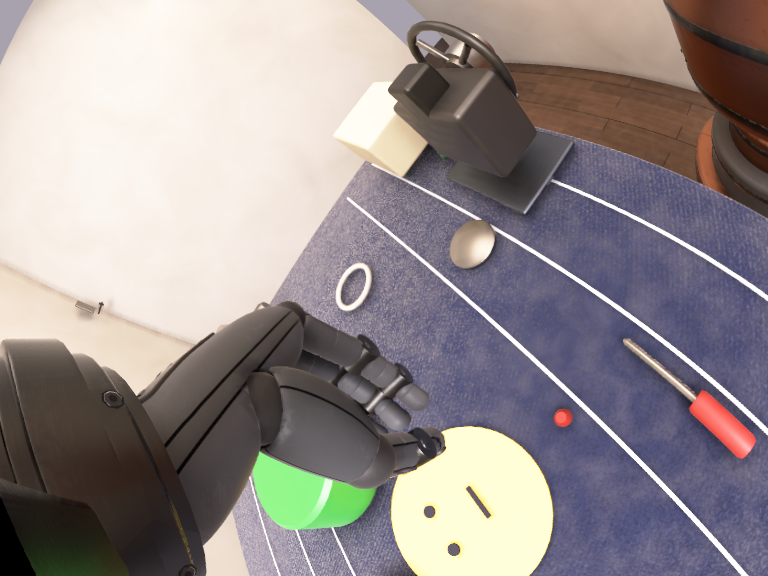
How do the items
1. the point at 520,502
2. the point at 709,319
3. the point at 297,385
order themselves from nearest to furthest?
the point at 297,385 → the point at 709,319 → the point at 520,502

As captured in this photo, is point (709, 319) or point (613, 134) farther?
point (613, 134)

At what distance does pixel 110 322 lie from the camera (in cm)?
148.6

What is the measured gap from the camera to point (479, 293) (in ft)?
1.708

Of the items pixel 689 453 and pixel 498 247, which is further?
pixel 498 247

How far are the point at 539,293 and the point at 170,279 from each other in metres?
1.835

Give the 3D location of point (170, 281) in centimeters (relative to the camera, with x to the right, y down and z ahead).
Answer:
(-118.1, -3.6, 164.1)

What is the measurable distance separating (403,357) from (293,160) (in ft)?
4.601

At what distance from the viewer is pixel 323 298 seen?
83.9 cm

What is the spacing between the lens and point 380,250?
0.744 metres

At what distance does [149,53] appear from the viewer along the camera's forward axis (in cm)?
103.2

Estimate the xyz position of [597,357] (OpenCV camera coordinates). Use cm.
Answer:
(26.0, 8.5, 35.6)

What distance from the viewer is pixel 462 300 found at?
539mm

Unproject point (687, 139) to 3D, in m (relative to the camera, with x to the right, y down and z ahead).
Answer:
(1.210, -0.592, 0.889)

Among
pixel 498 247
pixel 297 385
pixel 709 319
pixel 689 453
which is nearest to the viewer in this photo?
pixel 297 385

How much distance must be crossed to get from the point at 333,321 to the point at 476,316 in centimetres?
36.9

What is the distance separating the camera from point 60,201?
112.9 cm

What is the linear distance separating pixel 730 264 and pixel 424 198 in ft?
1.888

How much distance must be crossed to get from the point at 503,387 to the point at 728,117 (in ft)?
1.851

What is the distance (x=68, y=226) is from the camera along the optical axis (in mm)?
1207

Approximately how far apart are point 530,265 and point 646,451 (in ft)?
0.996

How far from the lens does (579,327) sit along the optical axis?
38.6cm

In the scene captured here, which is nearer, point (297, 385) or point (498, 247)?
point (297, 385)
